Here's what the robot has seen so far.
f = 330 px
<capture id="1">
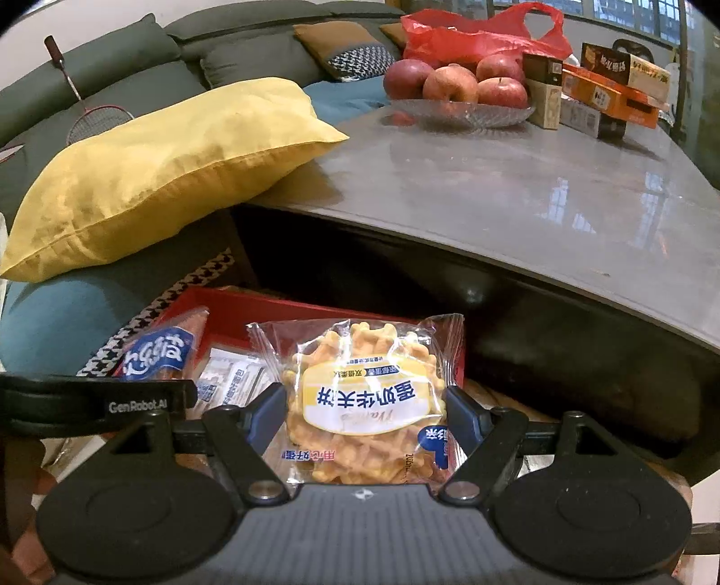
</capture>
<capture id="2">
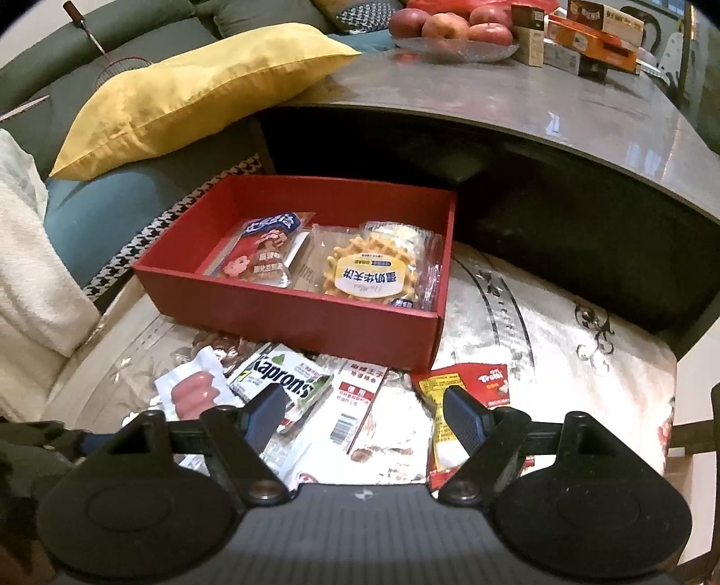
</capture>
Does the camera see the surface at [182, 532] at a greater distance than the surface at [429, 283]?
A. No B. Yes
A.
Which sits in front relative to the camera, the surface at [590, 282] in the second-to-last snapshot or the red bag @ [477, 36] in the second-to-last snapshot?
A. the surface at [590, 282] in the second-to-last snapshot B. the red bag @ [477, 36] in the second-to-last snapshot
A.
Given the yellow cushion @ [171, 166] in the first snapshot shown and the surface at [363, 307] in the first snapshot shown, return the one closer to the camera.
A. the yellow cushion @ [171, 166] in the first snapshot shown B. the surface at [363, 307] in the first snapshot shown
A.
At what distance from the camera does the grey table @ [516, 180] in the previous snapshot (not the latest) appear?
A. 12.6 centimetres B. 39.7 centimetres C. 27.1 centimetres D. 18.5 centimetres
C.
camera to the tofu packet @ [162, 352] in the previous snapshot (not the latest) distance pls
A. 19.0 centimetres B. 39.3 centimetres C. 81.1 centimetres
A.
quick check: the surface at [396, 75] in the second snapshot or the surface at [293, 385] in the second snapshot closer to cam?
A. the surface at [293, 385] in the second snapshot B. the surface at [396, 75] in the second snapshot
A.
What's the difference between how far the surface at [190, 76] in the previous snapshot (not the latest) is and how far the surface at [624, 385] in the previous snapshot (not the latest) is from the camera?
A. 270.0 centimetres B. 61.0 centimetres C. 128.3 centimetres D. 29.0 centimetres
B.
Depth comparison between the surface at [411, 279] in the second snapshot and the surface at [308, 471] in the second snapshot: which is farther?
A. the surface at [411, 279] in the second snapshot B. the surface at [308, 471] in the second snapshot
A.
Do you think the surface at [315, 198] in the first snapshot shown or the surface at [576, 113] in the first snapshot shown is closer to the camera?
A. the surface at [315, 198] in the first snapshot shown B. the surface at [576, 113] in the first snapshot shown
A.
